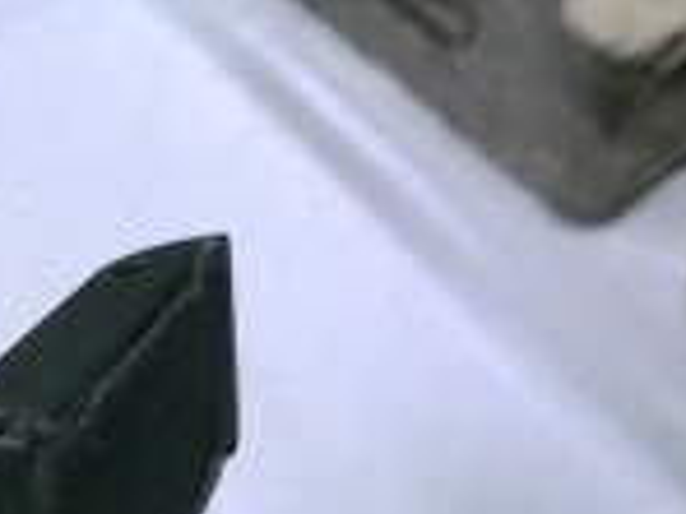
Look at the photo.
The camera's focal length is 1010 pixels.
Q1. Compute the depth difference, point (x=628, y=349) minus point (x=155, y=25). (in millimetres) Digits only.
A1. -96

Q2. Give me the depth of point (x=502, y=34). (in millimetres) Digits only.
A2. 194

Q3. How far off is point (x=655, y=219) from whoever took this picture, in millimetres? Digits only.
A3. 213

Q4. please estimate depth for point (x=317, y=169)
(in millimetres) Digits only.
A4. 243

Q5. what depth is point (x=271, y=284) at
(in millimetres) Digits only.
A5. 224

